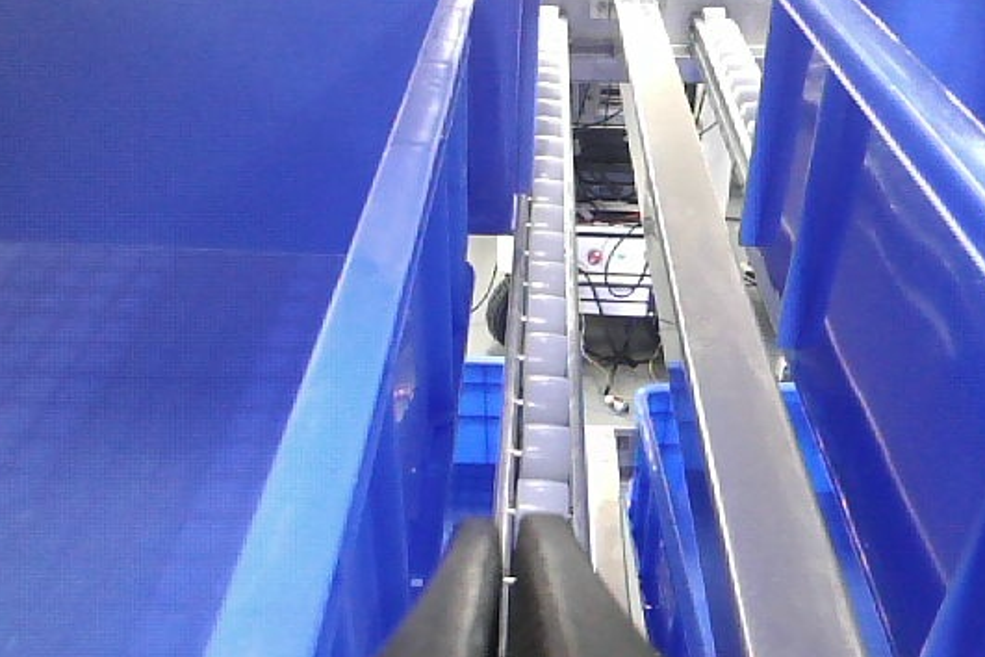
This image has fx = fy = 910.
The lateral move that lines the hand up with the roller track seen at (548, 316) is 2.5 centimetres right.
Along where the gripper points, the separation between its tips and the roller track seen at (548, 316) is 37.3 centimetres.
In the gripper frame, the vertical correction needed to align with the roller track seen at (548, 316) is 9.6 centimetres down.
